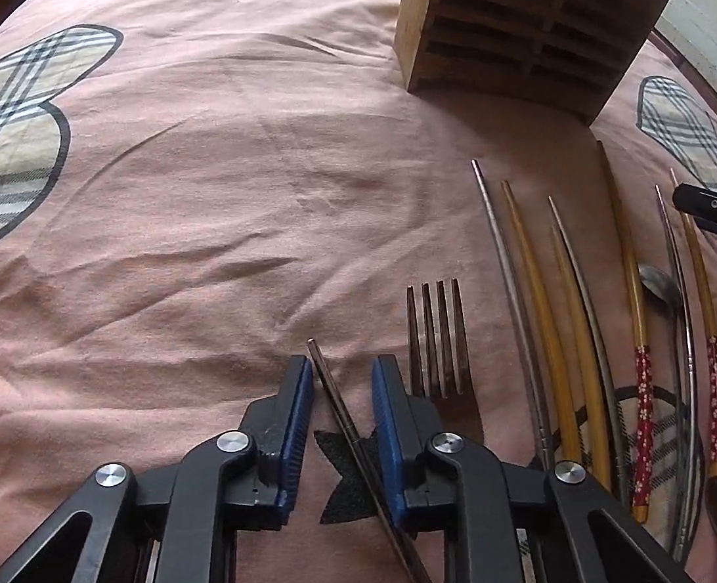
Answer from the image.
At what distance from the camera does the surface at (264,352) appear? 0.123 meters
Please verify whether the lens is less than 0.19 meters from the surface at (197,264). yep
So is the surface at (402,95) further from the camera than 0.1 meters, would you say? yep
